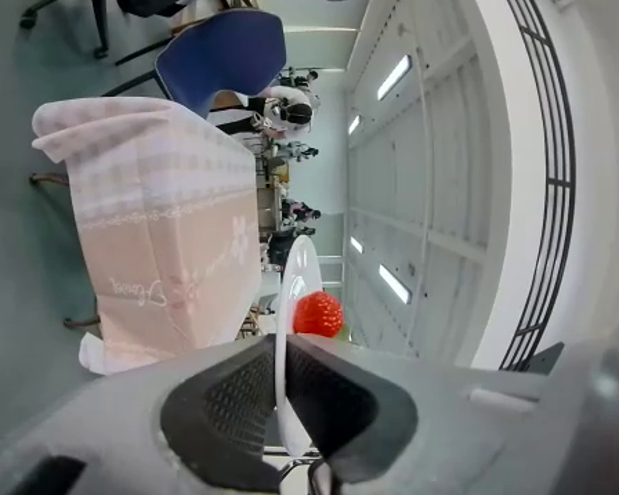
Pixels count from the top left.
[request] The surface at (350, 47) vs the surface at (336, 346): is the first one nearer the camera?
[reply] No.
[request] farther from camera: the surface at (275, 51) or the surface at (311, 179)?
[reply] surface at (311, 179)
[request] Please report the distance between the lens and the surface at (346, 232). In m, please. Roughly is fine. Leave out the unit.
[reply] 5.9
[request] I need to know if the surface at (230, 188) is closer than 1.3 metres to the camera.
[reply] Yes.
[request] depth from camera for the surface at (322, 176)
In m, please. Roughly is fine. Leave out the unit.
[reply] 5.4
